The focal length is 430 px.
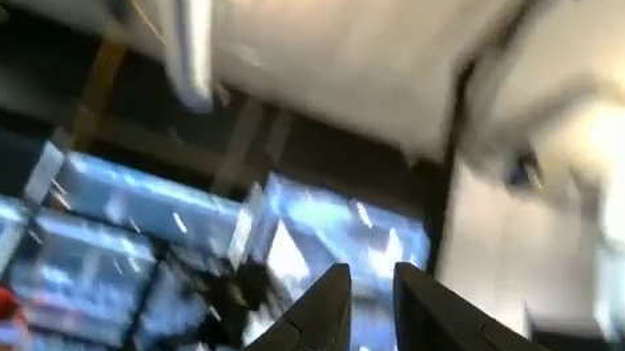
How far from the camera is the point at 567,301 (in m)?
3.058

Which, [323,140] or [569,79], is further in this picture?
[323,140]

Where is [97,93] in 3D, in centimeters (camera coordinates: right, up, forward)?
(-159.9, 60.5, 330.9)

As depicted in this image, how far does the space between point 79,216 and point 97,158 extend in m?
0.438

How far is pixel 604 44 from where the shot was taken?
1.860m

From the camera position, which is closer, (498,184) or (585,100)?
(585,100)

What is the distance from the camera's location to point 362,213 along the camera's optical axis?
3647 millimetres

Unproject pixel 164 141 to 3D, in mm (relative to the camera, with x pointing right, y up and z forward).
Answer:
(-1131, 254, 3362)

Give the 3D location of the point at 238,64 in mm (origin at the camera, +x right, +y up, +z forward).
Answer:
(-544, 818, 3278)

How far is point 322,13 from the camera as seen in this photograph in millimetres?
2620

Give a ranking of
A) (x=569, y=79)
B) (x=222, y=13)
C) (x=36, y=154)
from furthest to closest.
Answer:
(x=36, y=154) > (x=222, y=13) > (x=569, y=79)

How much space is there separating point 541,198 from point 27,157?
3.801m

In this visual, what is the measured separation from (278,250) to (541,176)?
2.024 meters

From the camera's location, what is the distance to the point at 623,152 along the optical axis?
2.471 meters

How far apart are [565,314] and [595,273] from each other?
42.0 cm

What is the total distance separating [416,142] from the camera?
368.3 centimetres

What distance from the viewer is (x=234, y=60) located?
325.3cm

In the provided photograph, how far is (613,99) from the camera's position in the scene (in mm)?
2123

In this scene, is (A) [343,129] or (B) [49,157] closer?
(B) [49,157]

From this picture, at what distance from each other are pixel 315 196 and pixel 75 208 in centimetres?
180.5

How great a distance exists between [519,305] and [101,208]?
10.296 feet

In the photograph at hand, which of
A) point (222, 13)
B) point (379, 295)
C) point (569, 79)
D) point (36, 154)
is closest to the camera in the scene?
point (569, 79)

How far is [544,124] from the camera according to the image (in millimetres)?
2462
